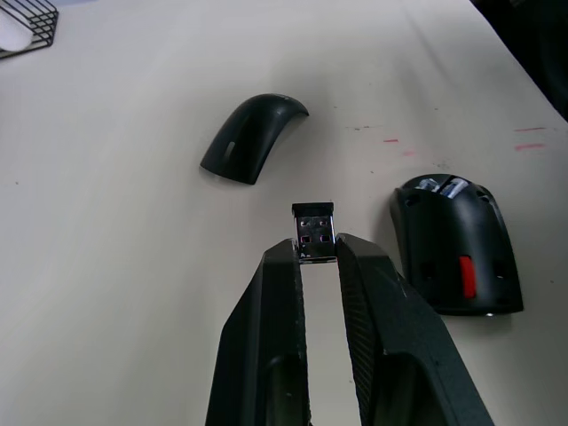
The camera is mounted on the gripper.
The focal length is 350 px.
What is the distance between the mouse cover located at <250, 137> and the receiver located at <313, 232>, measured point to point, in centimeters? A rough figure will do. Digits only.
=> 19
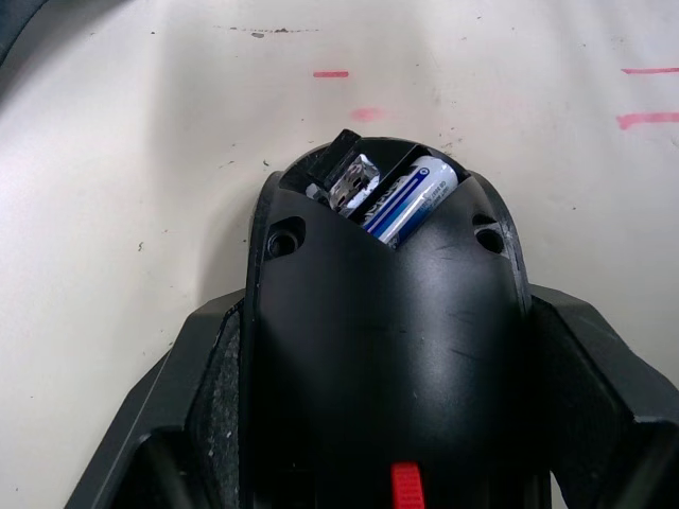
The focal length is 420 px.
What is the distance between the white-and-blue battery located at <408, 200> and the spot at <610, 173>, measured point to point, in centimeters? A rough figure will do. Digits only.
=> 8
